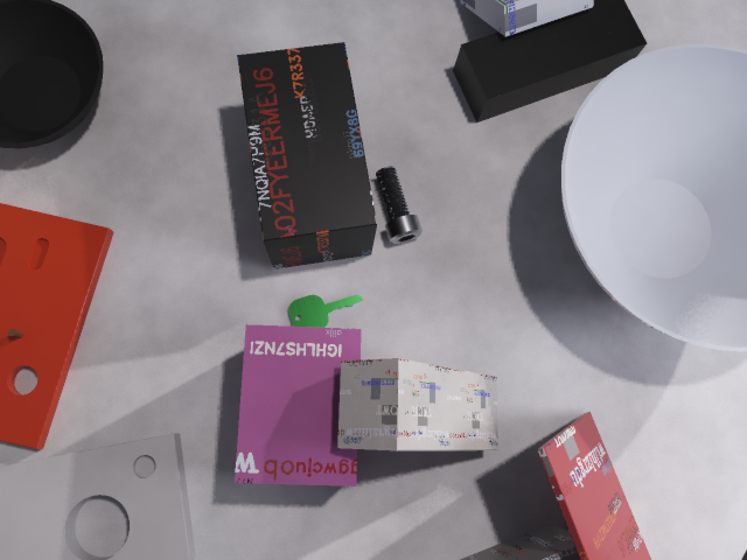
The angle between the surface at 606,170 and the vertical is 44 deg.
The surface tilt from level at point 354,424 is 39 deg.
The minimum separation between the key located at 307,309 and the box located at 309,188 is 2.3 centimeters.
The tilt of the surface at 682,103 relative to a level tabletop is 52 deg.
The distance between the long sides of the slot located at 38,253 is 1.0 centimeters.
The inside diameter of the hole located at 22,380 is 2.0 centimeters.
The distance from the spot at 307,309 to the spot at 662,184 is 28.6 centimeters.
